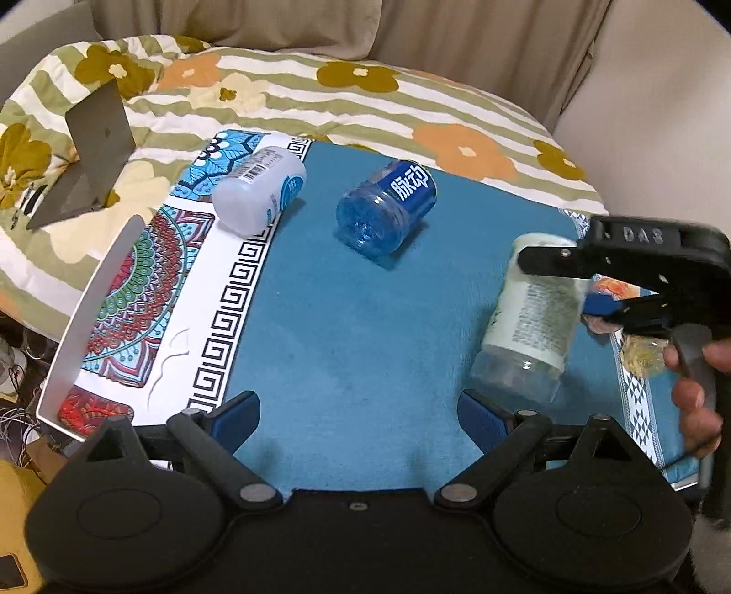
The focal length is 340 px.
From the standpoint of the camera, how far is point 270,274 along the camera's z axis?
285 millimetres

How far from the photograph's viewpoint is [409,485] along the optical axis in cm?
21.9

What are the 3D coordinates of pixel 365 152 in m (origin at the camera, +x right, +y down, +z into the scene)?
(0.008, -0.211, 0.401)

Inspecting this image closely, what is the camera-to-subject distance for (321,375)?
0.25 meters

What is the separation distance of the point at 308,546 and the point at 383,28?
1.52 metres

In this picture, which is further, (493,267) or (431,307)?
(493,267)

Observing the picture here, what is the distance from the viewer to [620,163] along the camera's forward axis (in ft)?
2.75

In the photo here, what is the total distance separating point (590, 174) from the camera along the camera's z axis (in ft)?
3.29

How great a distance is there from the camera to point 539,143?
3.036 feet

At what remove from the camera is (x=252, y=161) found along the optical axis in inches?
10.62

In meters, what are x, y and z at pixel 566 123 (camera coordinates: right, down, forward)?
(0.899, -0.841, 1.101)

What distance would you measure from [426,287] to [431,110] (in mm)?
816

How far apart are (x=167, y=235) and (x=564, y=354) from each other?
343mm

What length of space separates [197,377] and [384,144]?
0.70 meters

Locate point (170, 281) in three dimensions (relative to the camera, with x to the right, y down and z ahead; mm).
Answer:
(-163, -31, 262)

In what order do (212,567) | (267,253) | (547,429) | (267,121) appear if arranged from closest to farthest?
(212,567) → (547,429) → (267,253) → (267,121)

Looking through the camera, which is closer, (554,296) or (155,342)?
(554,296)

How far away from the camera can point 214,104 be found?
2.421ft

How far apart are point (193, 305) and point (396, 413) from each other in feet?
0.60

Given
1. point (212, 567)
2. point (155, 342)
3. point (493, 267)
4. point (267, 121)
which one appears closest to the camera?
point (212, 567)

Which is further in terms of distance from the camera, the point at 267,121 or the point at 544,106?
the point at 544,106

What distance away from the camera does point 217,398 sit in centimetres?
22.6

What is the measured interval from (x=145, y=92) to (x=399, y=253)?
3.556ft
